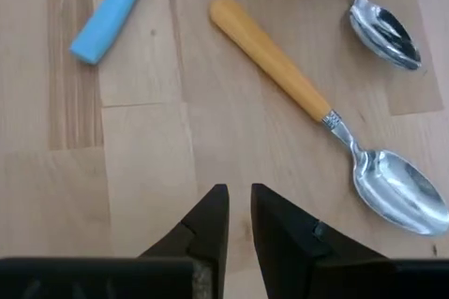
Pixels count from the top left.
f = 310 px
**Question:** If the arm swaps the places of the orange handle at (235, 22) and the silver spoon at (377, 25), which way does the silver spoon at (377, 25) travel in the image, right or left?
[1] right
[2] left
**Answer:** 2

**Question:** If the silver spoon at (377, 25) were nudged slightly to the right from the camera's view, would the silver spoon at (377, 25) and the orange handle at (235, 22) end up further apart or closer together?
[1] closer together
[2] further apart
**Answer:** 2

